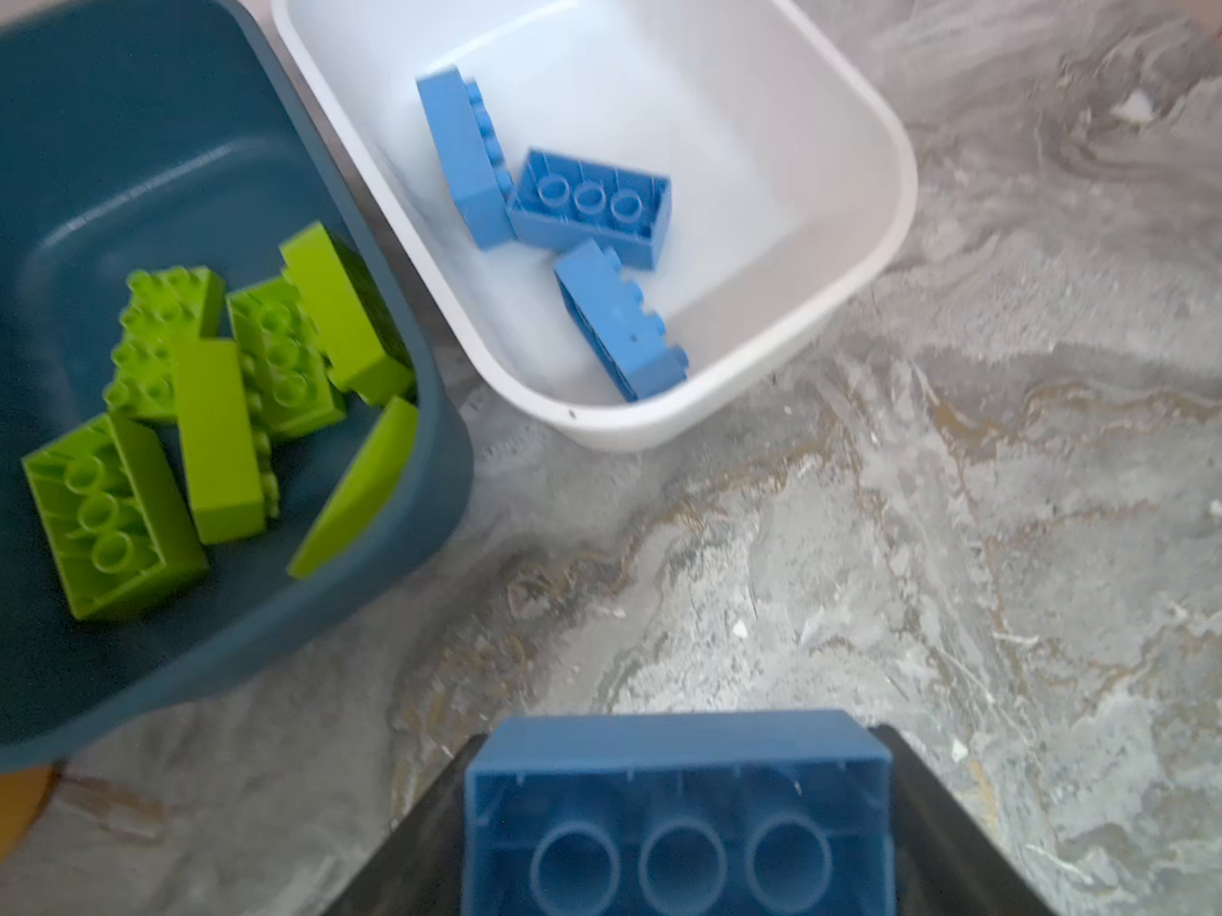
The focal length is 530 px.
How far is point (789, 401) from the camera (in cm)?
22.4
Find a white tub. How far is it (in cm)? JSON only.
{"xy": [904, 183], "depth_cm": 17.2}
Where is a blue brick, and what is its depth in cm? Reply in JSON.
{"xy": [679, 822], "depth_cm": 7.9}
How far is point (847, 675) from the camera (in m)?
0.20
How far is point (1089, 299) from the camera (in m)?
0.24
